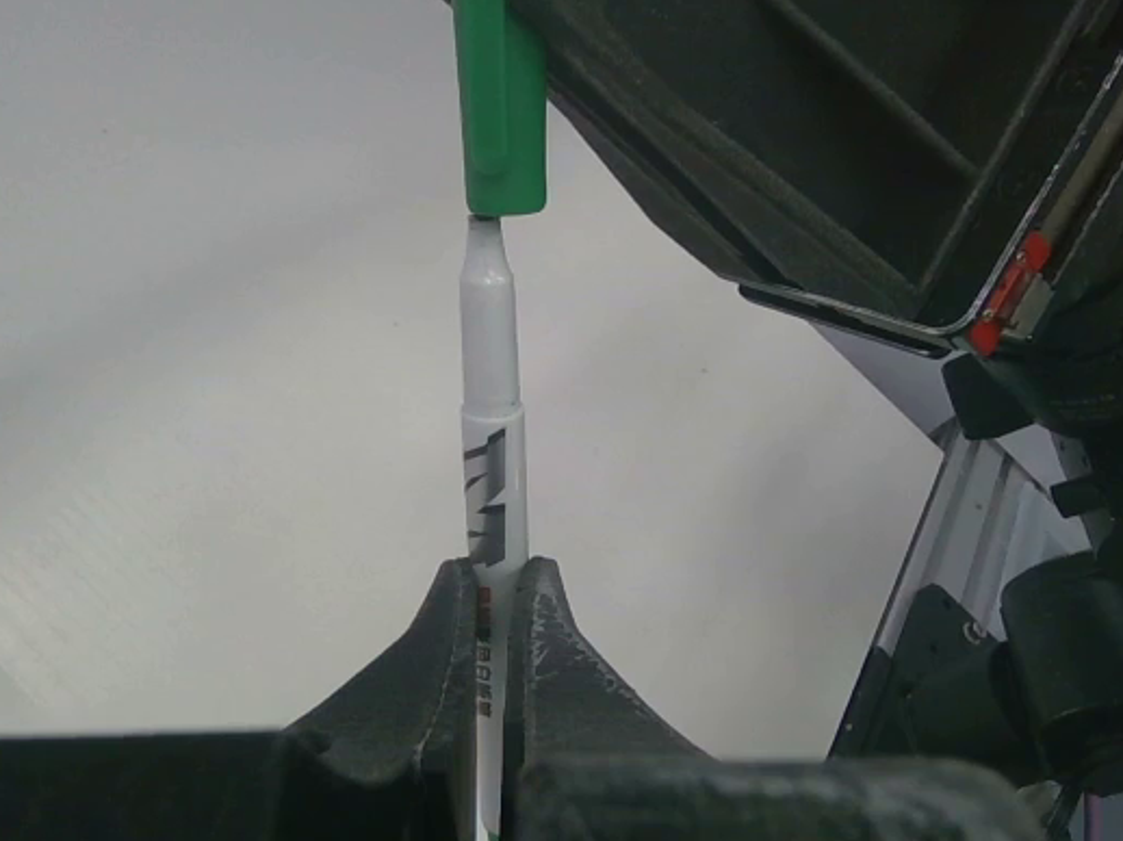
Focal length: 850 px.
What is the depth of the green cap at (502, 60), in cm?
11.1
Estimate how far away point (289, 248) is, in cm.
41.5
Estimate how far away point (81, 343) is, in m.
0.333
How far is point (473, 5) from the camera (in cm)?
10.0
